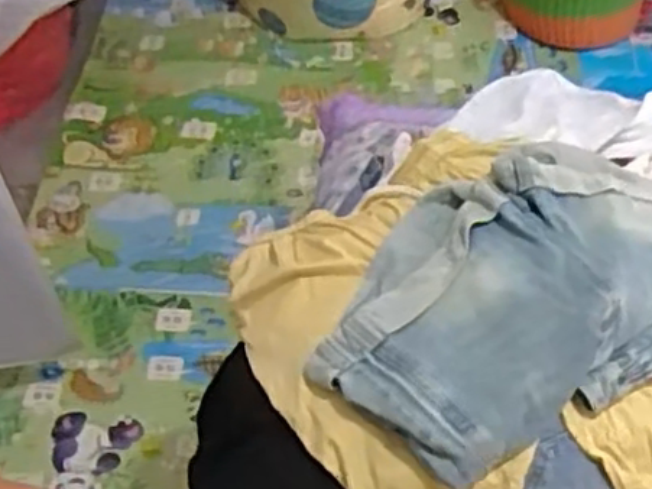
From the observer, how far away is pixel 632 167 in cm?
99.5

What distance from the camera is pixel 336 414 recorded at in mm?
833

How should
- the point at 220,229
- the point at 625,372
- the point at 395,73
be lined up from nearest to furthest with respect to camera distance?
the point at 625,372 → the point at 220,229 → the point at 395,73

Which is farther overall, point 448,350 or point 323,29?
point 323,29

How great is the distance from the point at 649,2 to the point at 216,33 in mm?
988

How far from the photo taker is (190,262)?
1825 mm

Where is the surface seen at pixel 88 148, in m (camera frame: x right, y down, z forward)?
(-0.513, -0.207, 1.996)

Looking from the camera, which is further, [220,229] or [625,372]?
[220,229]

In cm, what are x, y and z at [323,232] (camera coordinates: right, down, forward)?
(-0.3, -1.3, 96.7)

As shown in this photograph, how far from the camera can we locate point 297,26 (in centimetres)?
206.4

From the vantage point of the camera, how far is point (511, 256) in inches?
34.02

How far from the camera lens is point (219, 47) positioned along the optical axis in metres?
2.147

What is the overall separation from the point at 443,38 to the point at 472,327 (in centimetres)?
134.4

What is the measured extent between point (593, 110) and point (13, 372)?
114.5 centimetres

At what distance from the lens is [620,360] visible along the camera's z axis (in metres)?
0.802

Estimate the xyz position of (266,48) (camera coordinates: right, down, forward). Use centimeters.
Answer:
(-13.5, -44.8, 210.8)

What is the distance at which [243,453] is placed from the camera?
2.961 ft

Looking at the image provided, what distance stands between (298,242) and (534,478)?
0.347 meters

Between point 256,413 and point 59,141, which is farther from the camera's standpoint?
point 59,141

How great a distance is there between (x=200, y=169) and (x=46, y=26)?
430 millimetres

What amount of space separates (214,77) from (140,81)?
0.165 m

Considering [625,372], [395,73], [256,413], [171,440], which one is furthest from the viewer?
[395,73]

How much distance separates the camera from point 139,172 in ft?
6.443
